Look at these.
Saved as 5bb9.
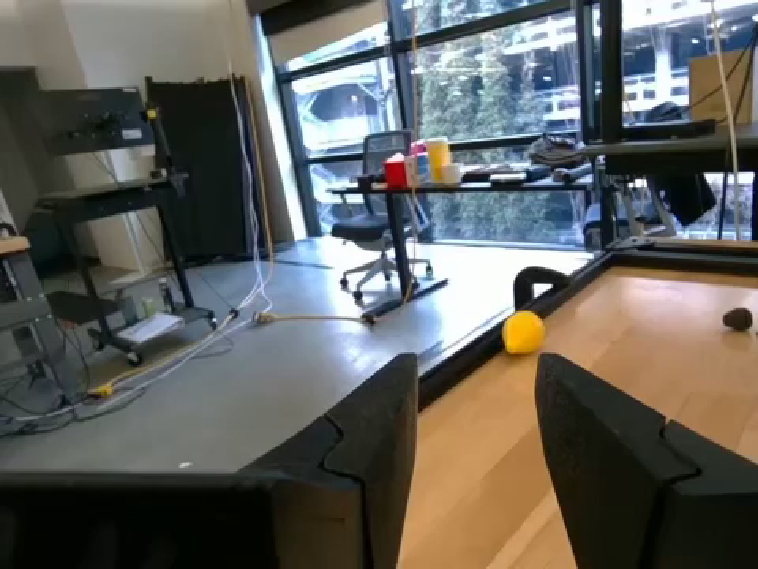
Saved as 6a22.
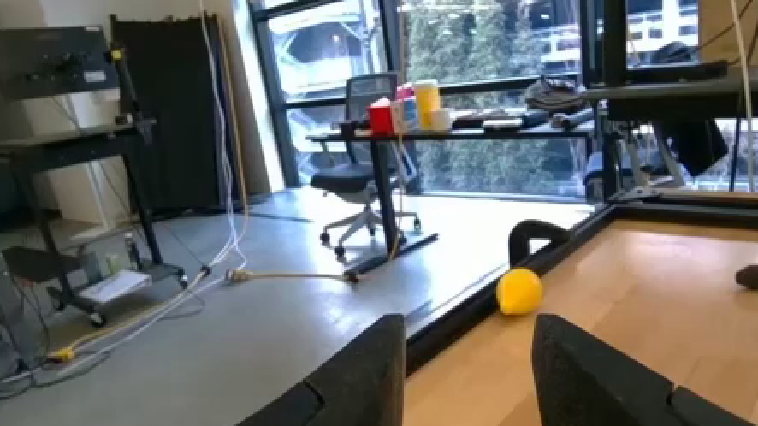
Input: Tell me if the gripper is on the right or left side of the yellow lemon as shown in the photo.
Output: left
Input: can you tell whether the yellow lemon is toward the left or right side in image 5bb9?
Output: right
